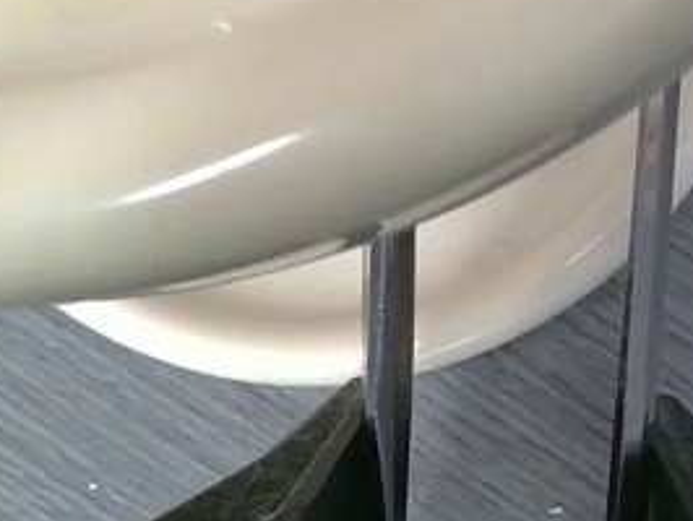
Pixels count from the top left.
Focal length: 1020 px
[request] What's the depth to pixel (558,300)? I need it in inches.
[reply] 6.9 inches.
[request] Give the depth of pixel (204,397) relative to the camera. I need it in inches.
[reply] 8.1 inches.
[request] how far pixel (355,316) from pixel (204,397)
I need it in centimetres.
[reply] 3.9 centimetres.
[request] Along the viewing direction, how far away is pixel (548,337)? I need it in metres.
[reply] 0.186 metres.
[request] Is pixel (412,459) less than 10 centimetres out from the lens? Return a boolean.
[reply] False
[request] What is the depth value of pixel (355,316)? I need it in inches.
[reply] 7.2 inches.
